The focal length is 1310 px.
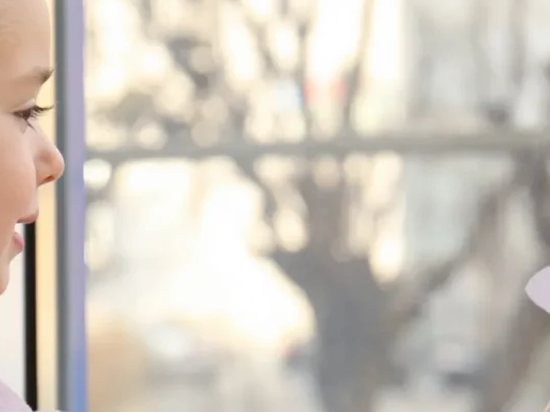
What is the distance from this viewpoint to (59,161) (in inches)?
32.9

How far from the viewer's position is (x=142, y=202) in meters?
1.36

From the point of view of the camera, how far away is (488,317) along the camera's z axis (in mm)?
1090

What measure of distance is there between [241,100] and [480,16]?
0.99ft

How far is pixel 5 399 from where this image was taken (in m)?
0.69

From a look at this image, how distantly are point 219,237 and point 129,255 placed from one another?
0.34ft

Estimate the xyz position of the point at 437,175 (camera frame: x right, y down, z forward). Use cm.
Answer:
(14, -3, 115)

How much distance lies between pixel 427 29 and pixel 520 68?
123mm

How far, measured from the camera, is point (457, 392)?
1127 mm

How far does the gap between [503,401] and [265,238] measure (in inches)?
12.8

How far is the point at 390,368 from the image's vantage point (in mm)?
1191

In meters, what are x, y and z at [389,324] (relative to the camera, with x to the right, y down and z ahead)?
(0.10, 0.11, 1.19)

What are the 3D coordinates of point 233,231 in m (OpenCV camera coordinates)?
(-0.04, 0.03, 1.31)

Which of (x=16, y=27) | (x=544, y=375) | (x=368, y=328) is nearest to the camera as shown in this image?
(x=16, y=27)

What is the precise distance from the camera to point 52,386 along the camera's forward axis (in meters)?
1.31

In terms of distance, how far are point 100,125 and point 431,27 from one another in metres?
0.39

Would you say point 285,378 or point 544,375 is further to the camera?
point 285,378

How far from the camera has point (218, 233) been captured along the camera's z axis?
1.32 meters

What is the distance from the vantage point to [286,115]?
1.29 meters

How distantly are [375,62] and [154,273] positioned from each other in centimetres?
33

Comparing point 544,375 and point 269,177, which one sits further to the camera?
point 269,177

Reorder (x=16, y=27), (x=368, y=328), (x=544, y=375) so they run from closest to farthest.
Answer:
1. (x=16, y=27)
2. (x=544, y=375)
3. (x=368, y=328)

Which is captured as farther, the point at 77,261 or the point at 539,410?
the point at 77,261
